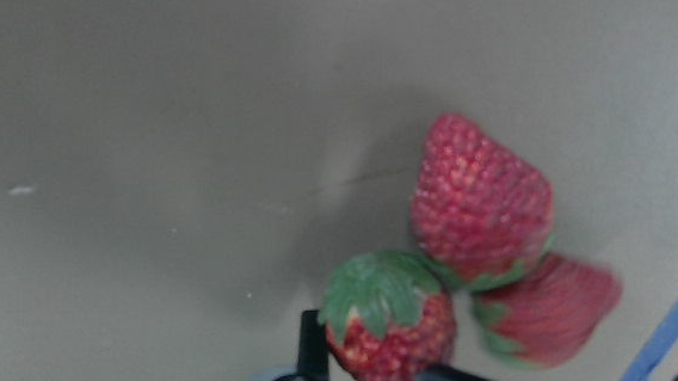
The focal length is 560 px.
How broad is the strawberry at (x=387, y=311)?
approximately 29 mm
